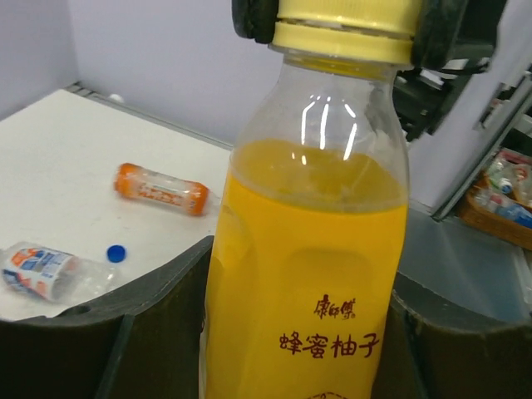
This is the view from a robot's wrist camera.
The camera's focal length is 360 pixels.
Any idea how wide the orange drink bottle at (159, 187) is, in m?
0.057 m
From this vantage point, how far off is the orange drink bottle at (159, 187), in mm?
695 mm
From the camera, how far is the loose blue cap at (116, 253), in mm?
622 mm
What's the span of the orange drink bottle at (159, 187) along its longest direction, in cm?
17.6 cm
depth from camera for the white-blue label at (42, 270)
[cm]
50.6 cm
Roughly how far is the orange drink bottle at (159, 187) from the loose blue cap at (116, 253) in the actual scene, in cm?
14.6 cm
